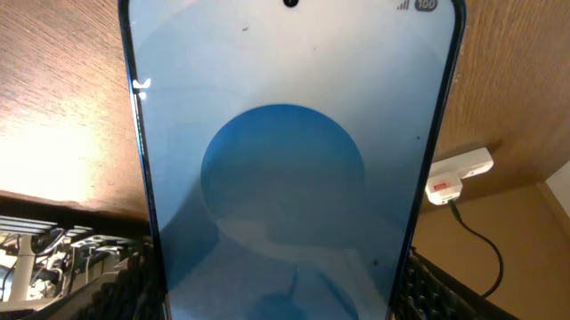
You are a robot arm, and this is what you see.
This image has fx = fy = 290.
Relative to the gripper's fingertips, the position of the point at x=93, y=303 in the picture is lower.
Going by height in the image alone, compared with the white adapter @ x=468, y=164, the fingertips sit lower.
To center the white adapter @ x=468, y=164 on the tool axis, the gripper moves 28.2 centimetres right and 12.9 centimetres down.
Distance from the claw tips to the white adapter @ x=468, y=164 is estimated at 44.9 centimetres.
